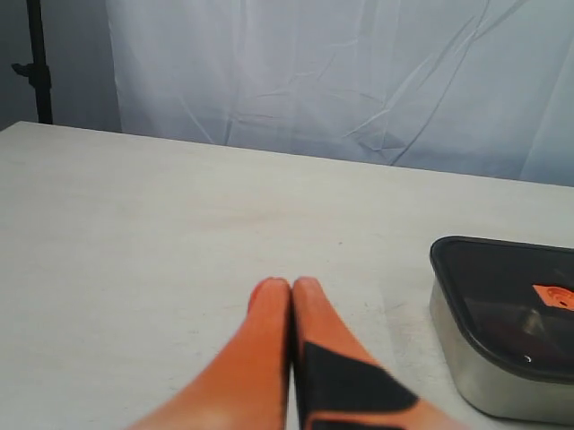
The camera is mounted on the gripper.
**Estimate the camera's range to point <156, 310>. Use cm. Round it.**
37 cm

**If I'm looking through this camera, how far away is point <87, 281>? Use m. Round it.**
0.39 m

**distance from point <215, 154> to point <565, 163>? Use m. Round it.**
0.58 m

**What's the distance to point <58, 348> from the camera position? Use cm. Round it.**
33 cm

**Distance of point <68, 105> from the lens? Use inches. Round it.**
33 in

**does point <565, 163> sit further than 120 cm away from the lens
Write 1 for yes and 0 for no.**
0

